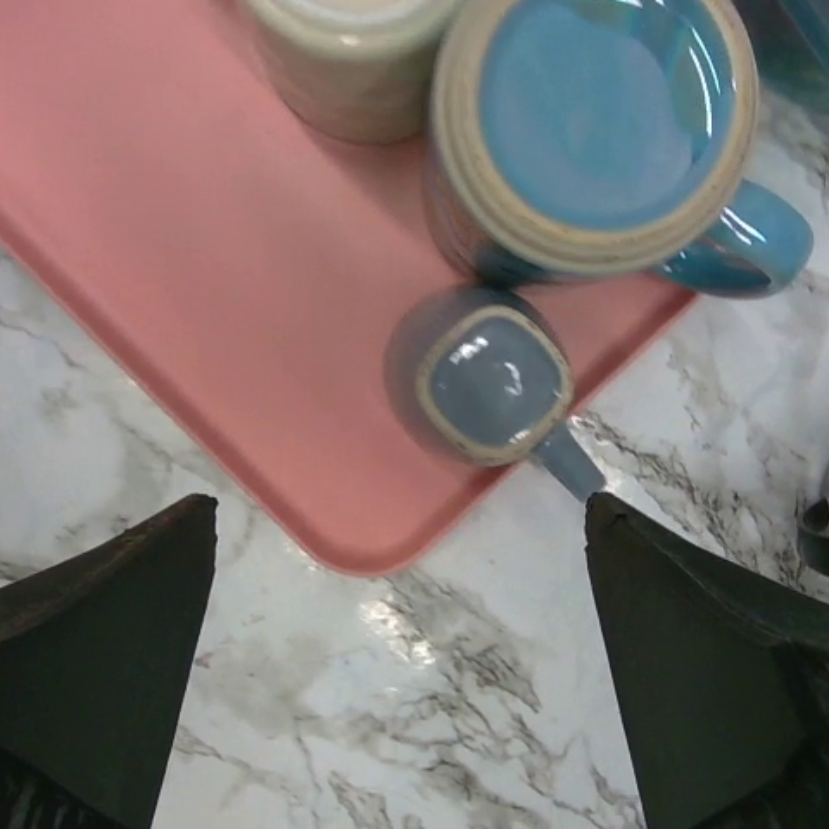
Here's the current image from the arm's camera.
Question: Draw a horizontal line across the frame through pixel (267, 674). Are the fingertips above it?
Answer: yes

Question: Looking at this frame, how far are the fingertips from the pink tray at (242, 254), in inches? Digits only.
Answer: 6.7

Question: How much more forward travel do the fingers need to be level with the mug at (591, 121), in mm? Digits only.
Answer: 82

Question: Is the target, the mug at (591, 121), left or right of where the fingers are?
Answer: right

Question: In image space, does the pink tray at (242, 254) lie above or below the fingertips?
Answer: above

